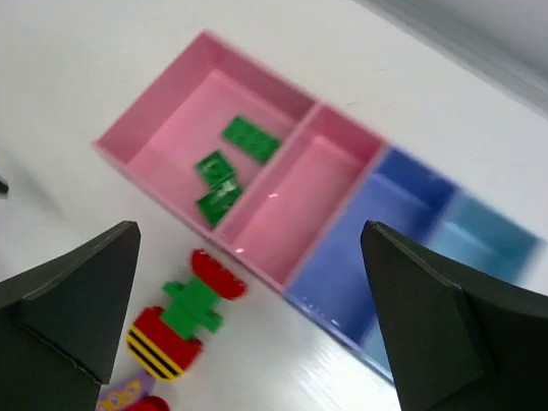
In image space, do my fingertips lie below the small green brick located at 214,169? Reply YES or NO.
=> YES
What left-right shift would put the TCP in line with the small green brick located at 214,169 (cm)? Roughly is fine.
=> left 4 centimetres
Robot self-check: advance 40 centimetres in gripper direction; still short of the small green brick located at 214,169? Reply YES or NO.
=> NO
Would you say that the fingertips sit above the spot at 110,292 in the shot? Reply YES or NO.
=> YES
